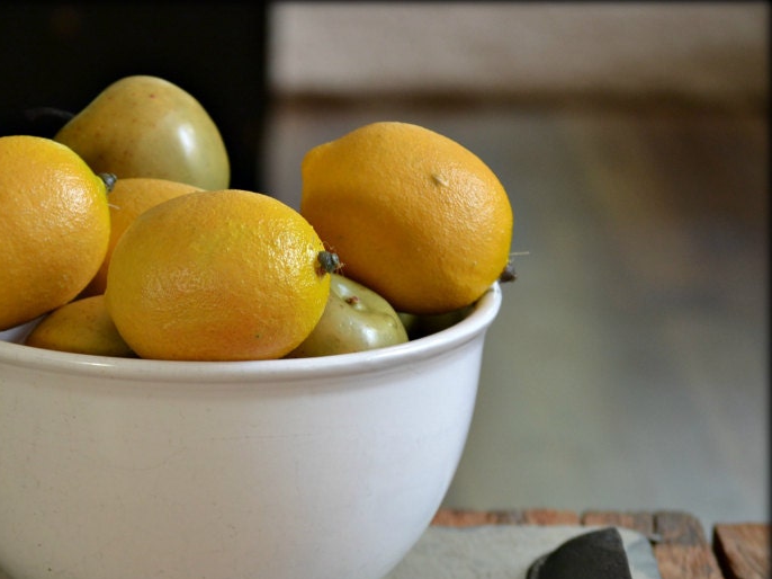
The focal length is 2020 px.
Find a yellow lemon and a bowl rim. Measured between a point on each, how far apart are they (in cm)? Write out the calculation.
Yellow lemon: pixel (217, 277), depth ≈ 71.8 cm
Bowl rim: pixel (197, 372), depth ≈ 72.1 cm
Gap in the image plane ≈ 3.4 cm
Depth gap = 72.1 - 71.8 = 0.3 cm
Distance = sqrt(gap in the image plane^2 + depth gap^2) = sqrt(3.4^2 + 0.3^2) = 3.4 cm
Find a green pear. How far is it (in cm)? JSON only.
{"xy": [147, 133], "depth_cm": 85.6}
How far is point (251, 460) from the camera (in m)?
0.742
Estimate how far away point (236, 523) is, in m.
0.755
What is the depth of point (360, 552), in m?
0.780
